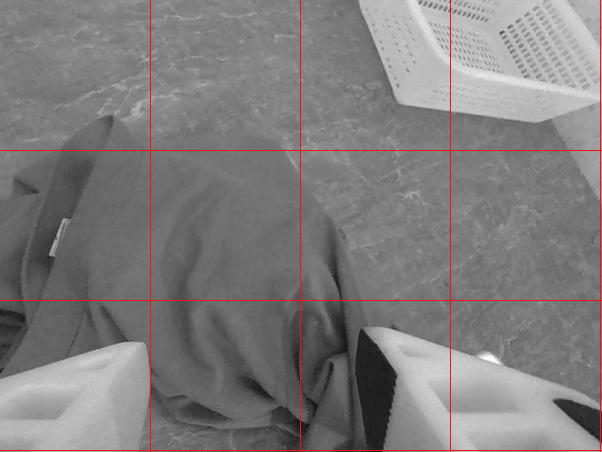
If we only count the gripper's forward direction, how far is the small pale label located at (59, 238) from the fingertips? The approach-axis offset between the TCP and the small pale label located at (59, 238) is 15.7 centimetres.
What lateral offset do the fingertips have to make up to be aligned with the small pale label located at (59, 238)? Compared with the fingertips, the small pale label located at (59, 238) sits off to the side by 11.8 centimetres left.
